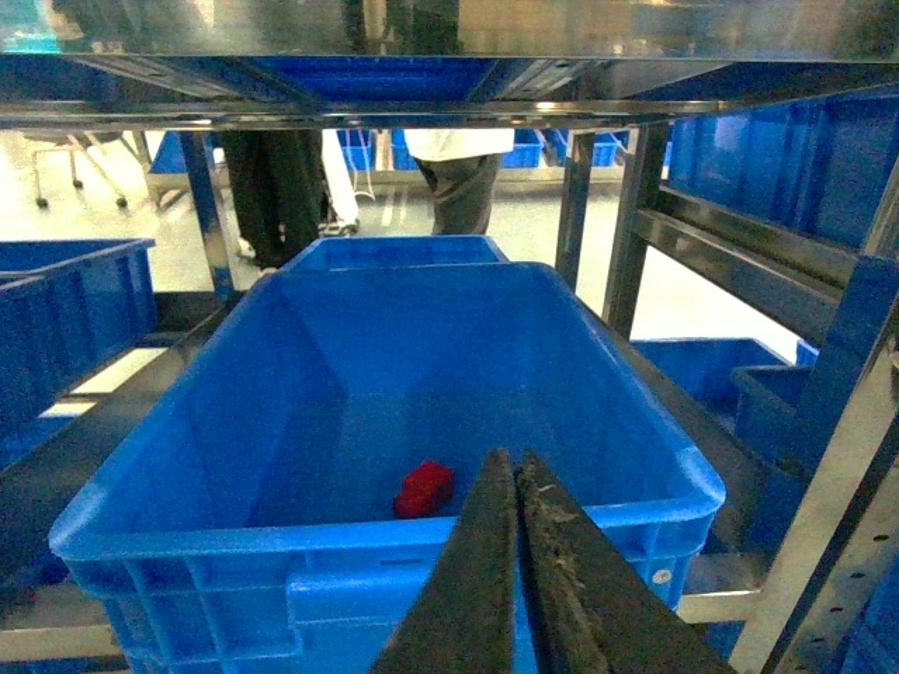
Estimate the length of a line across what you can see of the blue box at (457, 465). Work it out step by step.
Actual size ≈ 32.8 cm
Edges: (90, 481), (701, 456)
Size in pixels = sqrt((701 - 90)^2 + (481 - 456)^2) = 612 px
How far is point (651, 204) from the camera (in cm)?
99.0
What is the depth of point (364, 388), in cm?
70.5
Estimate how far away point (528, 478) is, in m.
0.089
